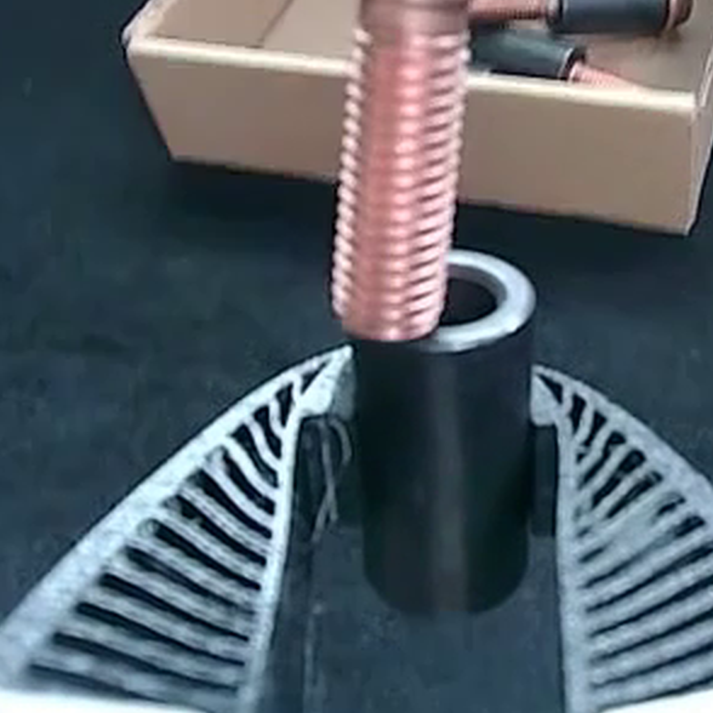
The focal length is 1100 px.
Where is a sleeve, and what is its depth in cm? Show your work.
Pixel: (449, 478)
Endpoints: (355, 432), (534, 432)
Size in pixels = 534 − 355 = 179 px
Actual size ≈ 1.9 cm
Depth = focal length × actual size / size in pixels = 1100 × 1.9 / 179 = 11.7 cm
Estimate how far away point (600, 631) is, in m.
0.090
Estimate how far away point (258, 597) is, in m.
0.091
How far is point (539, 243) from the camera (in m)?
0.285
